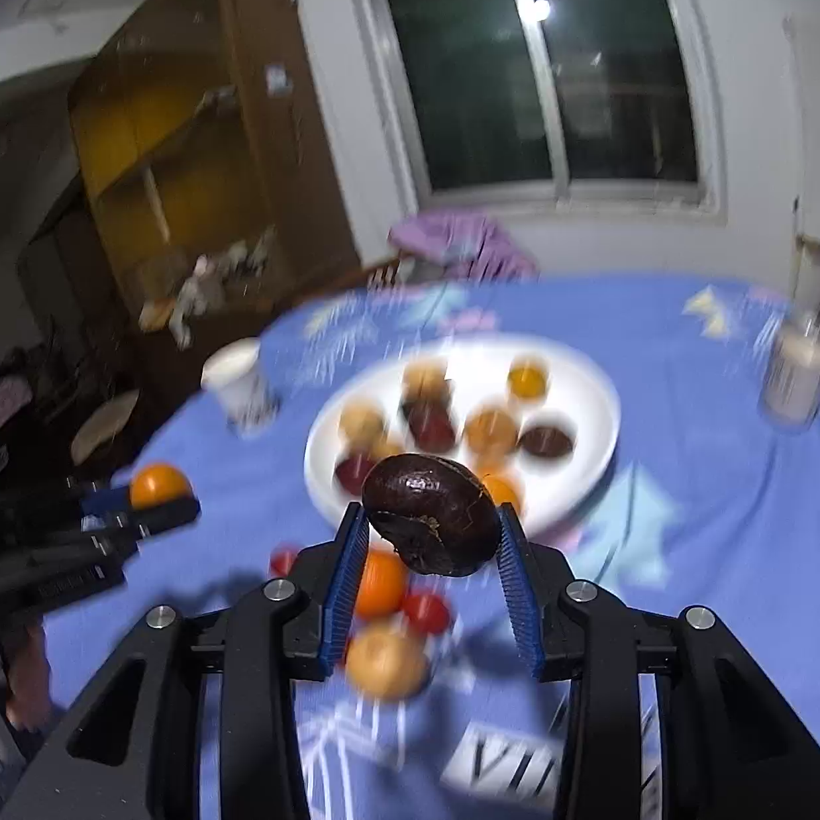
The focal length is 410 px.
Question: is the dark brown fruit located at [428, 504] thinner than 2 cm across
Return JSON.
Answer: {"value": false}

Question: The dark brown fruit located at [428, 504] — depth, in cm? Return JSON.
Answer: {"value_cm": 10.2}

